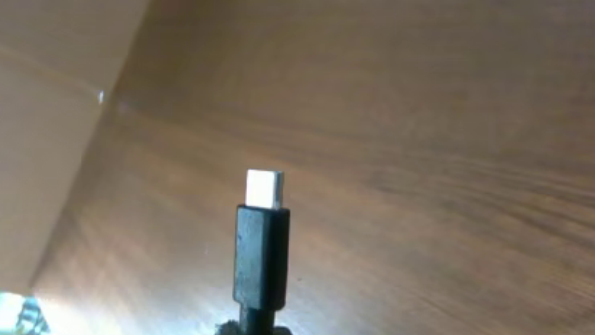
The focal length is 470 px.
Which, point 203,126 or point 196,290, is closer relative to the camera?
point 196,290

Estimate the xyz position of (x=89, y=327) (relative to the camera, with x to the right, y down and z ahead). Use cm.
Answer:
(-29.2, 22.4, 63.4)

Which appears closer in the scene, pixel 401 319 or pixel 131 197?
pixel 401 319

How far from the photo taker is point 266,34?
0.57 m

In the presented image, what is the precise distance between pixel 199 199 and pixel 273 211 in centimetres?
47.5

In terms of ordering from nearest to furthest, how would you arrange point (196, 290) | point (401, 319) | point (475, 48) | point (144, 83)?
point (401, 319) → point (475, 48) → point (196, 290) → point (144, 83)

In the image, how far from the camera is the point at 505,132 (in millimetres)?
327

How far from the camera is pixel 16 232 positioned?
0.83m

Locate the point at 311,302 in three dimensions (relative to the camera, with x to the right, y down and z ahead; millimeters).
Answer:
(11, 111, 389)

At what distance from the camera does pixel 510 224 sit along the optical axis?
30.4cm

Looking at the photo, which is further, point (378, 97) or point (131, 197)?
point (131, 197)

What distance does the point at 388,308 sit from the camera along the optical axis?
340 mm

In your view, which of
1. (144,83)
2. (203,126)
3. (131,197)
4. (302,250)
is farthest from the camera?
(144,83)

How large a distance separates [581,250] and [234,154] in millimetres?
352

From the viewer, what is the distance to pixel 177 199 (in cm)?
58.4

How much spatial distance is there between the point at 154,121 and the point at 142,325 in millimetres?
307

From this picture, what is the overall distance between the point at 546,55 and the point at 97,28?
2.448 feet

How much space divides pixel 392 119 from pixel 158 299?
341mm

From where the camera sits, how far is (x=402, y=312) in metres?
0.33

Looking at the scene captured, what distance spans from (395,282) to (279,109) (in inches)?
9.25

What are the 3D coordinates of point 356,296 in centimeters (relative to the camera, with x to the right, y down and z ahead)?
(4.4, 9.8, 36.1)

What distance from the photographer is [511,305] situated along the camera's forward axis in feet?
0.94

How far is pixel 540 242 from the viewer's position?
0.29 metres
